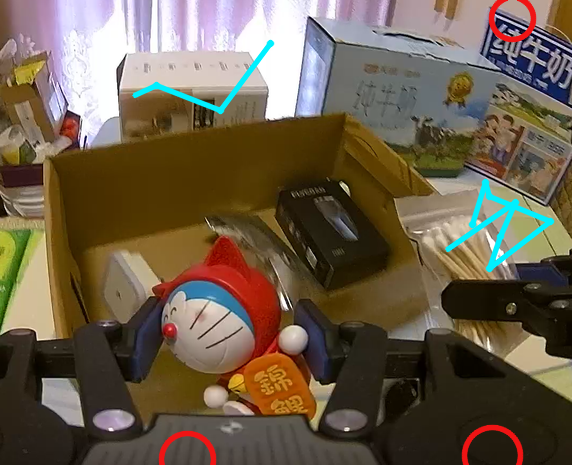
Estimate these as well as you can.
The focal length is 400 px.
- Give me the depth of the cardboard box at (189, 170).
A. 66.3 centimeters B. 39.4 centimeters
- B. 39.4 centimeters
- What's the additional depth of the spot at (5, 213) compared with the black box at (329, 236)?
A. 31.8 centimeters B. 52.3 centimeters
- B. 52.3 centimeters
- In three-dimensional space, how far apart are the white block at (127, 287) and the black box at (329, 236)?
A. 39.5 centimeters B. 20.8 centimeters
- B. 20.8 centimeters
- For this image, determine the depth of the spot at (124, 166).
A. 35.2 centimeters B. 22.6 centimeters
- A. 35.2 centimeters
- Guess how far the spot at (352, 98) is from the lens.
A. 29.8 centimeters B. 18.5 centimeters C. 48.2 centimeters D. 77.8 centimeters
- C. 48.2 centimeters
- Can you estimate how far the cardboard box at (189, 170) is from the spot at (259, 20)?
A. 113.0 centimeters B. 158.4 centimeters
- A. 113.0 centimeters
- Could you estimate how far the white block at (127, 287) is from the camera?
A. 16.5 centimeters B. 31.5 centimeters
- B. 31.5 centimeters
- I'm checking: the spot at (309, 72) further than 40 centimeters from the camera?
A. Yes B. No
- A. Yes
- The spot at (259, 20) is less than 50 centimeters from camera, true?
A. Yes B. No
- B. No
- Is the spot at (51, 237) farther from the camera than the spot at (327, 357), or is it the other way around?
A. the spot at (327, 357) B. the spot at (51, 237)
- B. the spot at (51, 237)
